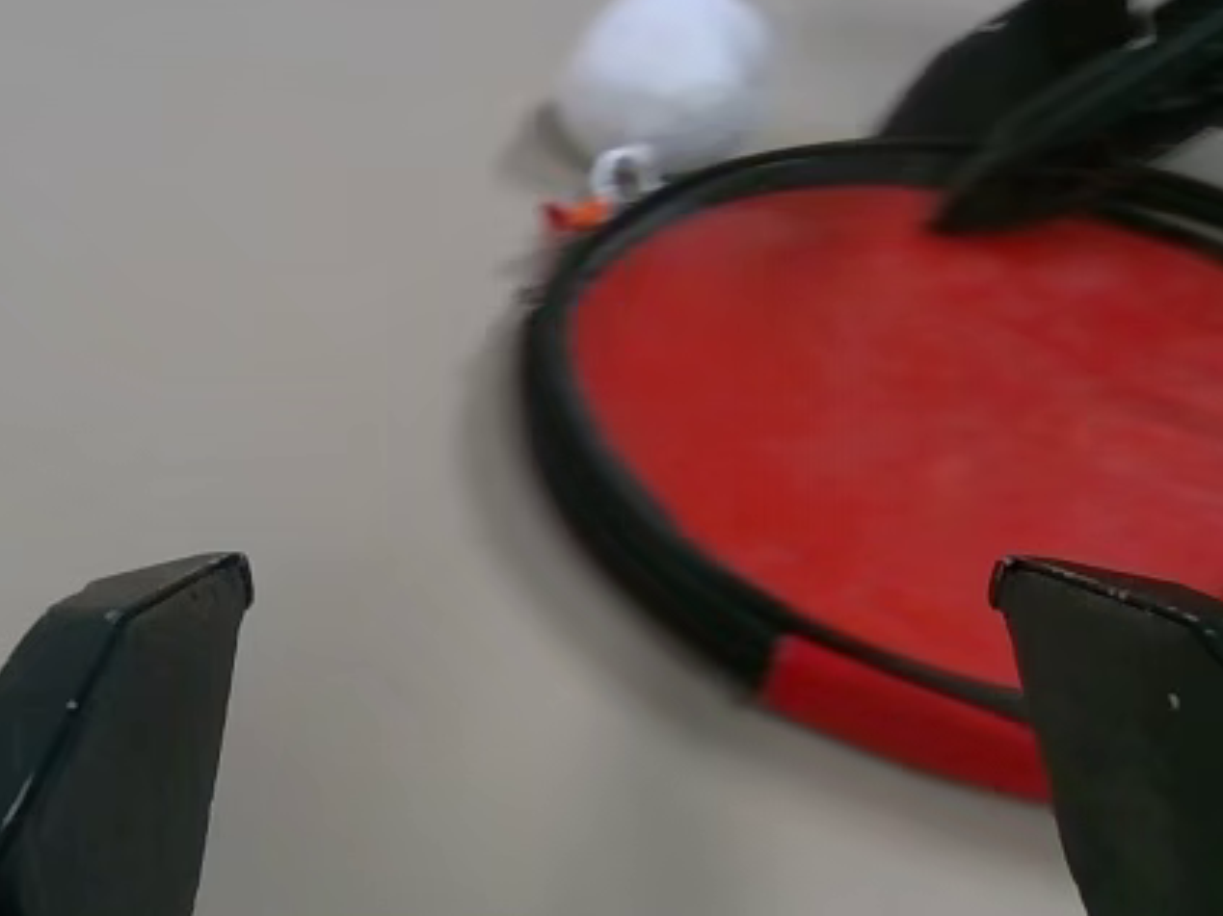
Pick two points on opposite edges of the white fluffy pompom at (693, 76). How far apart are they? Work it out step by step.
Physical span ~ 5.5 cm
Edges: (575, 55), (762, 89)
Apparent span = sqrt((762 - 575)**2 + (89 - 55)**2) = 190 px
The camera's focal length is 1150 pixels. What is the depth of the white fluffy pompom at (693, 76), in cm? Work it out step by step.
Depth = focal length * physical span / apparent span = 1150 * 5.5 / 190 = 33.3 cm
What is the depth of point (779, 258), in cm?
27.8
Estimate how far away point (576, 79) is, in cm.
32.5
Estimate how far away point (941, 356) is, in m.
0.254
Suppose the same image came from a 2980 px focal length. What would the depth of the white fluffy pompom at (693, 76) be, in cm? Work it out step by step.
Depth = focal length * physical span / apparent span = 2980 * 5.5 / 190 = 86.3 cm
